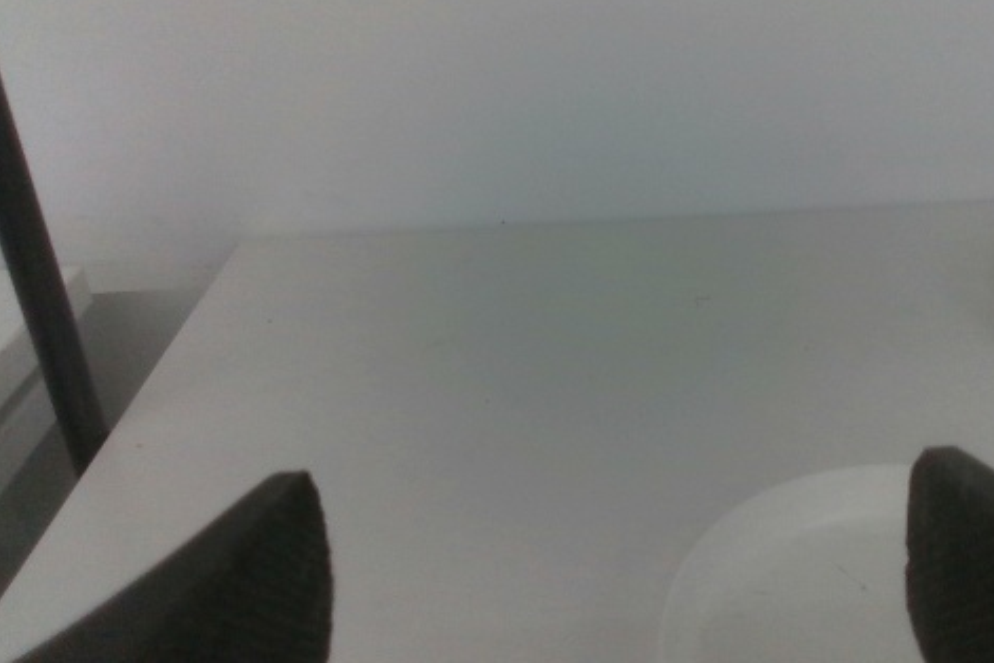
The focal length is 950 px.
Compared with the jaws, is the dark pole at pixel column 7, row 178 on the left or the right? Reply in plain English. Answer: From the hand's current position, the dark pole at pixel column 7, row 178 is to the left.
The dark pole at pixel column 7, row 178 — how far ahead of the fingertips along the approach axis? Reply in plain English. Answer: Counting only the direction the gripper points, the dark pole at pixel column 7, row 178 is ahead of the jaw tips by 11.1 in.
